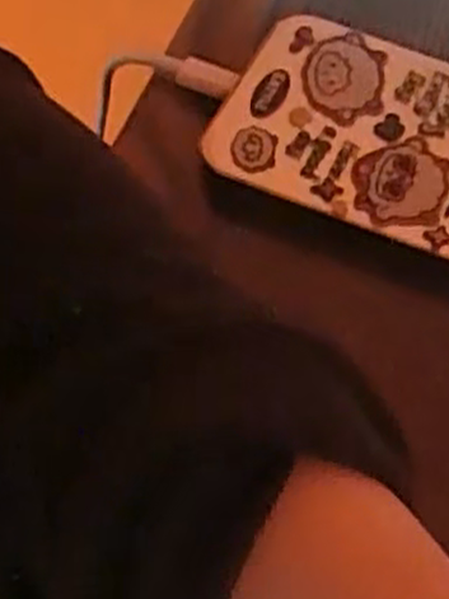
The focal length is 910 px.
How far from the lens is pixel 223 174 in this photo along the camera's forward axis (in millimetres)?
255

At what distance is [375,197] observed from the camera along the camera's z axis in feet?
0.808

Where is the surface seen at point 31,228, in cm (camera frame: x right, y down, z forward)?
(-5.1, -1.8, 25.7)

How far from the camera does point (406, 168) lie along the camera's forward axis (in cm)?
25.3

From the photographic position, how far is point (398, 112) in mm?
263

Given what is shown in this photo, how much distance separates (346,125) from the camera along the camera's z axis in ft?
0.853

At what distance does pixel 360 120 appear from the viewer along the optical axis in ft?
0.856

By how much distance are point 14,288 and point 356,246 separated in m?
0.101

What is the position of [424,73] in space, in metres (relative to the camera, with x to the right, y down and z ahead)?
(0.059, -0.066, 0.270)

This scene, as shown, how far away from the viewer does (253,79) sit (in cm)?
26.8

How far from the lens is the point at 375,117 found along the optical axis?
26.2cm

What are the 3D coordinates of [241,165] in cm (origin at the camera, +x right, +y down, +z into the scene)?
(0.5, -3.5, 25.4)

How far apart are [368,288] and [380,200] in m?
0.024

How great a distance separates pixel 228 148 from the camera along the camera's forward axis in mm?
255
